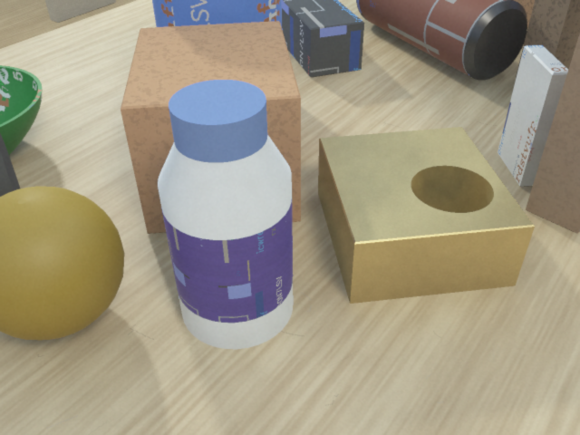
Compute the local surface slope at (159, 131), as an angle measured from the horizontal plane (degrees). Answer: 90 deg.
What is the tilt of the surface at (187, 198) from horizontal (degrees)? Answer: 62 deg.
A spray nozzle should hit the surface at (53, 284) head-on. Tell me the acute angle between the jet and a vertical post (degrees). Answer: 64 deg.
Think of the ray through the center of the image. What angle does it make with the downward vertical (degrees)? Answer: 51 deg.
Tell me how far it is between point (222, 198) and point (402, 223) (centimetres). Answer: 8cm.
